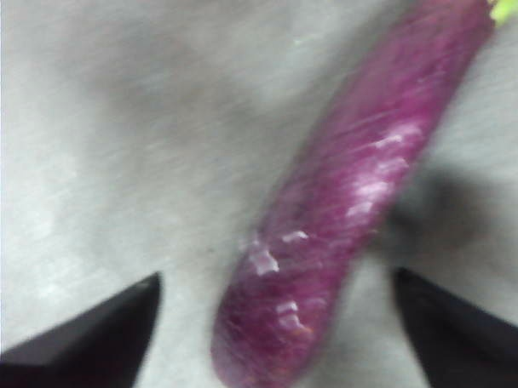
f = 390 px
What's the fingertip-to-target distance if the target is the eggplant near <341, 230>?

I estimate 3.3 cm.

